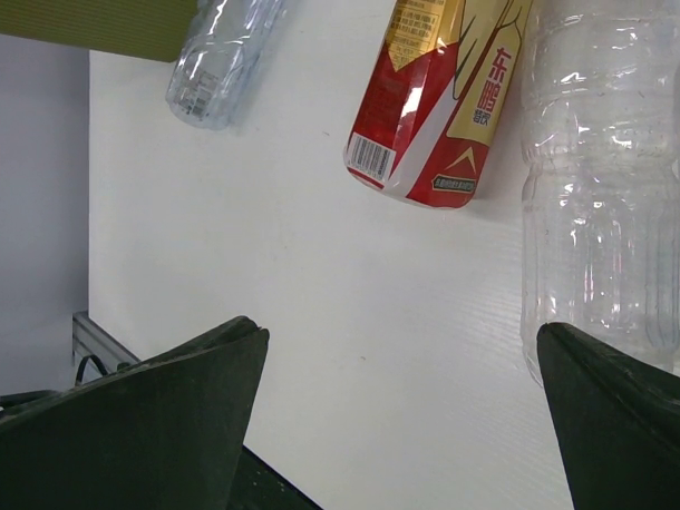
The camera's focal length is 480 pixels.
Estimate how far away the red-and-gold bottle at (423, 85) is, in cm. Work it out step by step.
Physical size ≈ 6.7 cm
Edge pixels: (374, 68), (499, 112)
Apparent size = √((499 − 374)² + (112 − 68)²) = 133 px
Distance = focal length × physical size / apparent size = 480 × 6.7 / 133 = 24.2 cm
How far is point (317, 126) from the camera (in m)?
0.37
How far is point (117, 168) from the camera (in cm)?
61.9
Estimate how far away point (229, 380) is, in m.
0.12
